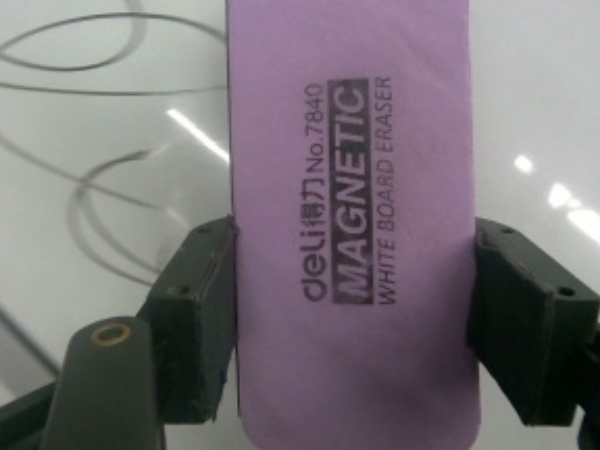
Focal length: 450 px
Which is the more faraway one, the spot at (151, 90) or the eraser at (353, 186)?
Answer: The spot at (151, 90).
depth of the spot at (453, 151)
Measure in centimetres.
Answer: 9.0 centimeters.
Is the spot at (82, 67) nearer the camera than the spot at (265, 105), or is it the reverse?
Answer: The spot at (265, 105).
How far does the spot at (76, 171) lie from the point of view of this shot, in centimetres?
Answer: 13.0 centimeters.
Do you think the spot at (430, 428) or the spot at (103, 307) is closer to the camera?
Answer: The spot at (430, 428).
